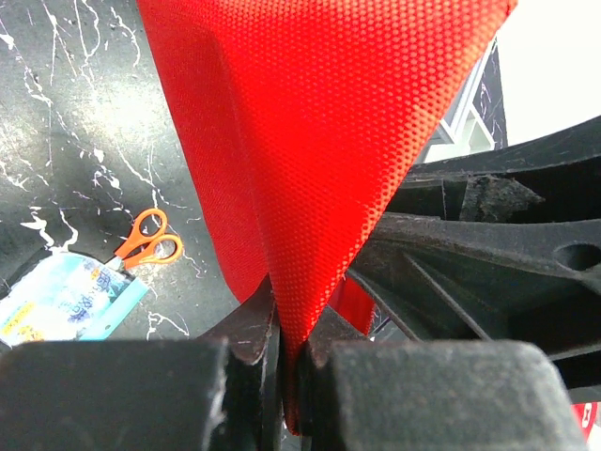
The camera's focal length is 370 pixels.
> camera to the point at (22,85) distance pls
Report lengths in centimeters. Just the number.
23.0
> Does the point at (288,116) appear closer to the camera than the point at (23,336) in this picture?
Yes.
> Say whether the point at (339,45) sits closer to the lens than the point at (444,265) does.
Yes.
> Give the depth of the point at (569,258) relative to the camera. Report lengths in centimeters. Just the number.
9.3
> Is the point at (442,232) out past 20 centimetres from the camera?
No.
> what's the real distance the point at (442,232) to the point at (22,85)
Report lengths in centimeters. Just the number.
26.5
> What is the direct line distance between the point at (444,265) and the point at (569,258)? Report lengths in centimeters. Just the number.
3.2
